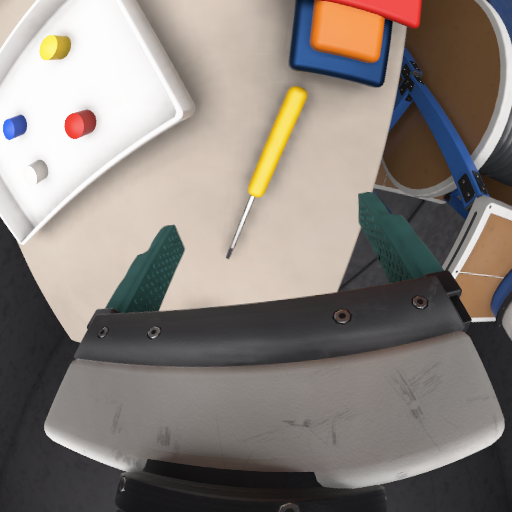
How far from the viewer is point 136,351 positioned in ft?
0.20

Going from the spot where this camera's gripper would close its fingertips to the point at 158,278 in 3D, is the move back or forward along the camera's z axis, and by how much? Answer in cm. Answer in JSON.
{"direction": "back", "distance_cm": 2.5}

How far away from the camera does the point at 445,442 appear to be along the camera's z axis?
2.8 centimetres

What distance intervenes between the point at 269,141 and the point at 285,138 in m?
0.02

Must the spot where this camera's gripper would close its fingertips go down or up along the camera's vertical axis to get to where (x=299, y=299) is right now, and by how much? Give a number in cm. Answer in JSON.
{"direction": "down", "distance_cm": 3.1}

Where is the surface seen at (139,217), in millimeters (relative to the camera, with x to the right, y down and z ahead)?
(-158, -52, 324)

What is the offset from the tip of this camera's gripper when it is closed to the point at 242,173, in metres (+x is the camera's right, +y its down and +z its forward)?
(-0.021, -0.074, 0.132)

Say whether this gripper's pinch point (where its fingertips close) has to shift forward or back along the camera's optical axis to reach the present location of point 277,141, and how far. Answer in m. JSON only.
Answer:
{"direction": "forward", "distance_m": 0.087}

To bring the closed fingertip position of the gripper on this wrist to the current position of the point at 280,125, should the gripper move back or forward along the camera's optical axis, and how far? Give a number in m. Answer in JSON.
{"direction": "forward", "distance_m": 0.078}

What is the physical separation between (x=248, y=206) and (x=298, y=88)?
14.2cm

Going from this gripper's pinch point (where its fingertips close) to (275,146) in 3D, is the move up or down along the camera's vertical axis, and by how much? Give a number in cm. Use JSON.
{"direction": "up", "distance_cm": 8.9}

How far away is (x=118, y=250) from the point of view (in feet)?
1.18

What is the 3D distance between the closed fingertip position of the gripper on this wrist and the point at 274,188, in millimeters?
154

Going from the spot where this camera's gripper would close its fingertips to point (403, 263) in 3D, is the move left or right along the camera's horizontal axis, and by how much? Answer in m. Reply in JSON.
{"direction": "right", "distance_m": 0.049}

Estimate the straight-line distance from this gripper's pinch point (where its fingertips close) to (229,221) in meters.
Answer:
0.18

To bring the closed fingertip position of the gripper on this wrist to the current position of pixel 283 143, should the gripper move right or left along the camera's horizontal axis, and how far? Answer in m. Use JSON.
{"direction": "right", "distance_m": 0.022}

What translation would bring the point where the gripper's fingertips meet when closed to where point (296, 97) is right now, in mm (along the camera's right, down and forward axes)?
(33, -130, 59)

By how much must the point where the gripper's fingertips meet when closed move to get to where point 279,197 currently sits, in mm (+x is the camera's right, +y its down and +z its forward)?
(22, -49, 148)

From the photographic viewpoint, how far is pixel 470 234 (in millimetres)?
282

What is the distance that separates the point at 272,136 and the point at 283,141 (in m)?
0.01
